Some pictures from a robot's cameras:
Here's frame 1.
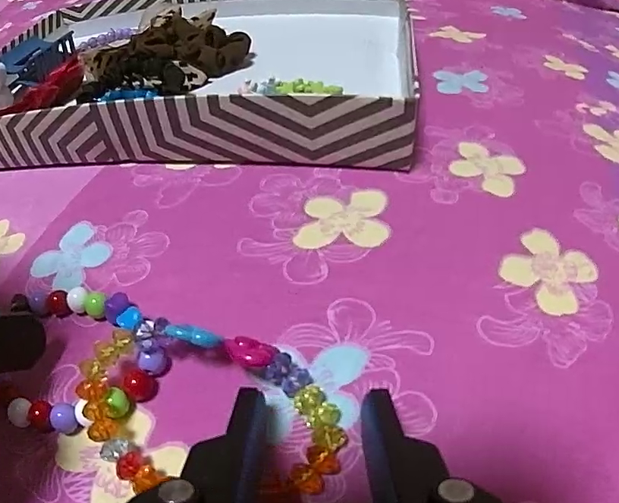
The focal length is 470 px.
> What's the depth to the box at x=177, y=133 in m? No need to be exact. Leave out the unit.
0.20
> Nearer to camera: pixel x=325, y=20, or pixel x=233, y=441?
pixel x=233, y=441
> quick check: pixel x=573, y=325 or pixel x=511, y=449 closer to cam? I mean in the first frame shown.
pixel x=511, y=449
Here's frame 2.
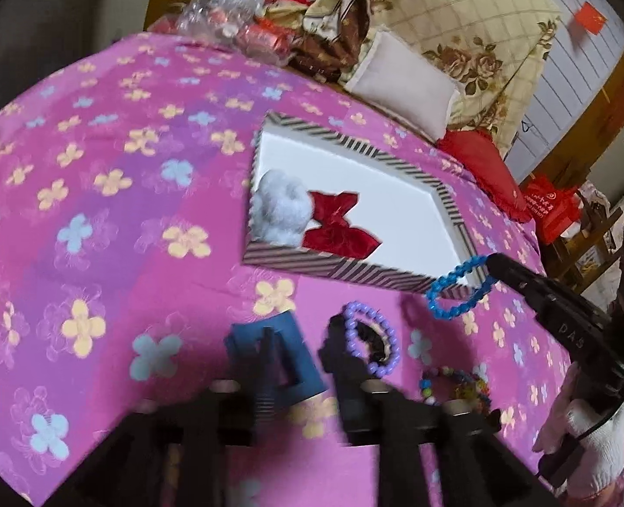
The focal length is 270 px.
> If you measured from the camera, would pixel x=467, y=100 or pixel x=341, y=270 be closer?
pixel x=341, y=270
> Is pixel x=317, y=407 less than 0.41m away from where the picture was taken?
Yep.
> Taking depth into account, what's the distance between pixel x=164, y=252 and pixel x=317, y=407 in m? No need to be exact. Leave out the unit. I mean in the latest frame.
0.17
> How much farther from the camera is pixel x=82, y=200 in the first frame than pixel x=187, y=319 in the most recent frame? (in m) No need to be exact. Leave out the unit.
0.03
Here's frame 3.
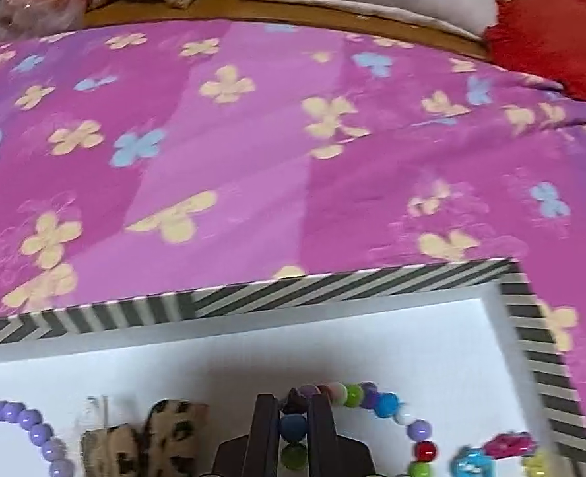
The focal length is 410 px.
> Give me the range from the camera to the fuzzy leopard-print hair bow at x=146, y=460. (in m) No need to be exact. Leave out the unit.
0.12
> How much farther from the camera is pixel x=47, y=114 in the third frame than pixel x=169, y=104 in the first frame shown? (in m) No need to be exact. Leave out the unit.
0.08
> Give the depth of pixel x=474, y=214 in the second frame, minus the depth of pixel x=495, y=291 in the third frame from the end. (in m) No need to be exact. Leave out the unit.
0.38
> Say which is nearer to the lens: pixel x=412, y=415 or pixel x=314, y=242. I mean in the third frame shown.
pixel x=412, y=415
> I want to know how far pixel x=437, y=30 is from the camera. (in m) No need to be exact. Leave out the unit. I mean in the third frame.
0.55
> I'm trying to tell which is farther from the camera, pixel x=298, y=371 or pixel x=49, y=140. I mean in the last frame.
pixel x=49, y=140
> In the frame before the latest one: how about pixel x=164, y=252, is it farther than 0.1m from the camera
Yep.
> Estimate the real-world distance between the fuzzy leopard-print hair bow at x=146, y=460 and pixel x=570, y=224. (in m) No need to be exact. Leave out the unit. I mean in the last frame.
0.30
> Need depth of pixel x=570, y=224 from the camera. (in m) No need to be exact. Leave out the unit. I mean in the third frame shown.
0.25
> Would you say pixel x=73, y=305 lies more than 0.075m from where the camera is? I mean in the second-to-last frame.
Yep.
